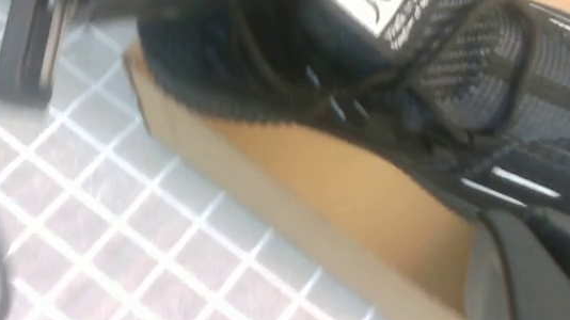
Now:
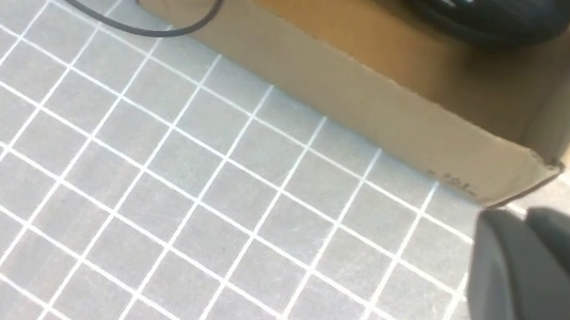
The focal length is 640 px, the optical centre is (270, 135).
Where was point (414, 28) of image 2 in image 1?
[418, 186]
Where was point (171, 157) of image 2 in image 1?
[158, 294]
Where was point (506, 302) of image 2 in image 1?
on the gripper
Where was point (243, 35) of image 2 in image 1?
[248, 186]
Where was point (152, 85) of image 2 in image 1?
[151, 215]
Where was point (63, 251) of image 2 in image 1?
out of view
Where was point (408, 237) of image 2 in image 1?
out of view
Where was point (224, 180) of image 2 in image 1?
out of view
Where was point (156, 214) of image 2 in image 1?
out of view
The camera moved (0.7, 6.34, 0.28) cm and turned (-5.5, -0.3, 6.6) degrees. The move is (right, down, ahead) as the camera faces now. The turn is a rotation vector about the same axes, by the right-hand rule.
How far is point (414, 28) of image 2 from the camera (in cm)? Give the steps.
Same point in image 1: (418, 186)
Lens distortion: small
With the camera's turn undone = (418, 186) rotated by (5.5, 0.3, -6.6) degrees = (423, 107)
Shift in y = 107 - 28 = 79 px
Pixels from centre = 107 - 135 = -28 px
Depth = (focal length * move down - pixels from centre * move ahead) / shift = (640 * 6.34 - (-28) * 0.28) / 79 = (4057.6 - (-7.84)) / 79 = 4065.44 / 79 = 51.5 cm
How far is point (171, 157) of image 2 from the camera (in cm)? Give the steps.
Same point in image 1: (158, 294)
Lens distortion: small
With the camera's turn undone = (158, 294) rotated by (5.5, 0.3, -6.6) degrees = (179, 241)
Shift in y = 241 - 157 = 84 px
Pixels from centre = 241 - 135 = 106 px
Depth = (focal length * move down - pixels from centre * move ahead) / shift = (640 * 6.34 - 106 * 0.28) / 84 = (4057.6 - 29.68) / 84 = 4027.92 / 84 = 48.0 cm
